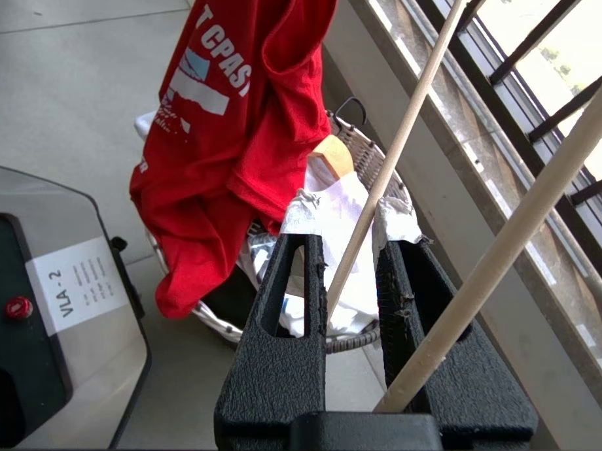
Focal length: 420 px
farther one between the surface at [106, 80] and the surface at [544, 42]: The surface at [106, 80].
estimated depth of the surface at [141, 83]: 998 millimeters.
the surface at [72, 316] camera distance: 540 millimeters.
the surface at [221, 348] camera range: 808 millimeters.
greater camera distance (the surface at [150, 159], the surface at [579, 275]): The surface at [579, 275].
